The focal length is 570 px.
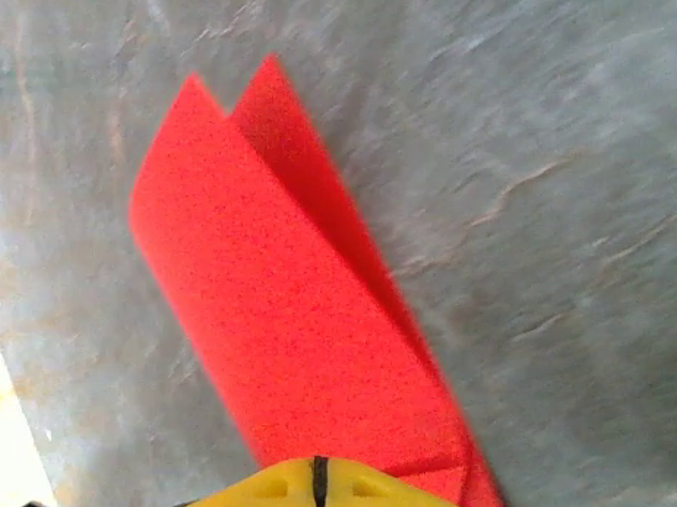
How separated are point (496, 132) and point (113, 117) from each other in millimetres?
160

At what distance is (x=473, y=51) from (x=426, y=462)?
0.276 feet

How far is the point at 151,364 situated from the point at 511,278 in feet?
0.626

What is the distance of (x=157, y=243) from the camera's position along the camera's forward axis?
197 millimetres

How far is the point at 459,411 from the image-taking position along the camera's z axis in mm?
113

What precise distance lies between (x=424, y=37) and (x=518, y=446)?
74 millimetres

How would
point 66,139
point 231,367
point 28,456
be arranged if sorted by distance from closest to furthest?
point 231,367
point 66,139
point 28,456

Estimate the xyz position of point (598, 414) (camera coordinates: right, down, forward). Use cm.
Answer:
(4.1, 2.6, 9.0)

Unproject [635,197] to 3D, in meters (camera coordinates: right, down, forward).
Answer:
(0.040, -0.007, 0.078)

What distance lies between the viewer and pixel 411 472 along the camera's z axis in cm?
12.8

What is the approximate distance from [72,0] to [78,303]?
16.5cm

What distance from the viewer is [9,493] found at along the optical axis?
66.7 centimetres

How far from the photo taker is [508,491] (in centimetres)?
10.8

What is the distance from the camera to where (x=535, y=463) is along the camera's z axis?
10.2 centimetres

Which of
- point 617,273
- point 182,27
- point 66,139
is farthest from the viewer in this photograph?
point 66,139

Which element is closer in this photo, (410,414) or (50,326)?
(410,414)

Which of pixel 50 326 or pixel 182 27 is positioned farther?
pixel 50 326

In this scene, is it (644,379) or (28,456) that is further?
(28,456)

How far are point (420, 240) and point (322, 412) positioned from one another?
6.3cm

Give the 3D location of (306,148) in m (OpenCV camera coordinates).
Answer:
(-0.007, -0.023, 0.128)

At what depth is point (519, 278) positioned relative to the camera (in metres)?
0.095

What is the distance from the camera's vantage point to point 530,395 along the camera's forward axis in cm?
9.9

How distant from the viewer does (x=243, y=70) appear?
138 mm
